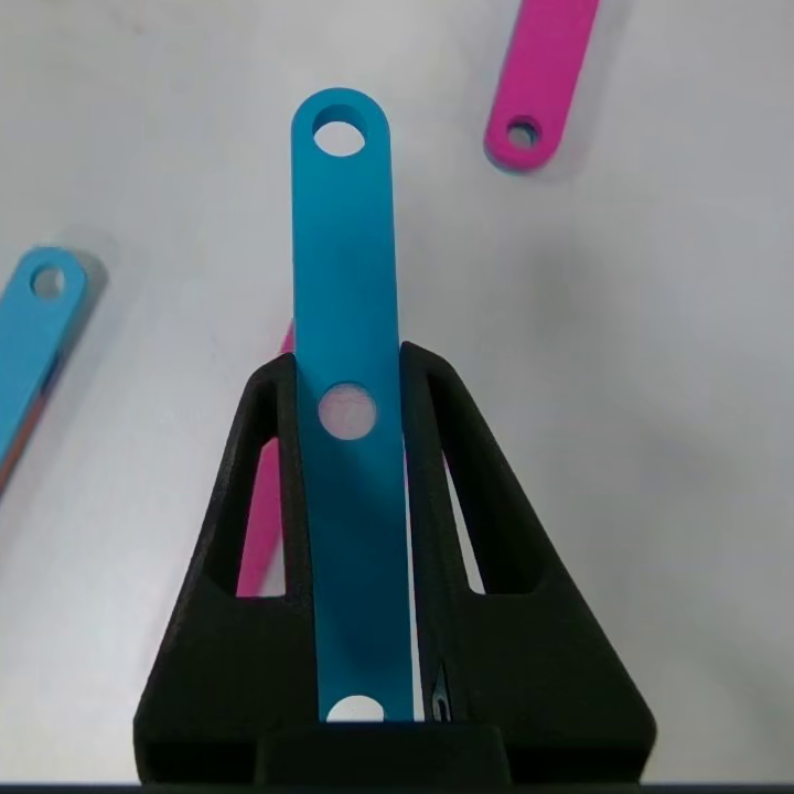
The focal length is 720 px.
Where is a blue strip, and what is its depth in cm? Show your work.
Location: (345, 275)
Endpoints: (333, 88), (366, 695)
Span in the image = √((366 - 333)² + (695 - 88)²) = 608 px
Physical span ≈ 11.0 cm
Distance = focal length · physical span / span in the image = 720 · 11.0 / 608 = 13.0 cm
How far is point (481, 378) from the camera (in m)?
0.195
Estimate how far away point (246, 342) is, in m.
0.199
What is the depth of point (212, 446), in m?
0.196
